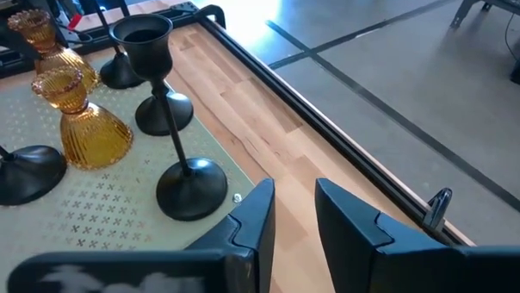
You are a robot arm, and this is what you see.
With respect to the fingers, the black candle stick holder at pixel (192, 185) is located on the left.
The gap between the jaw tips and the amber candle stick holder at pixel (96, 135) is about 258 millimeters.
Projected onto the approach axis, the distance from the fingertips to the black candle stick holder at pixel (192, 185) comes to 131 millimeters.
